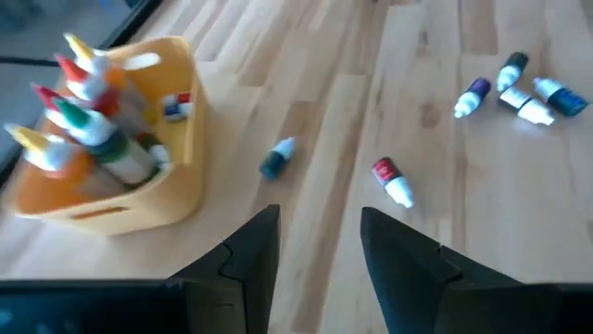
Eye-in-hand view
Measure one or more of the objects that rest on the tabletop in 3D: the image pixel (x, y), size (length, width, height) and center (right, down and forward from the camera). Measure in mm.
1. purple small bottle: [475, 94], [47, 18, 20], [176, -65, 300] mm
2. blue small bottle: [279, 157], [51, 17, 17], [-16, -8, 305] mm

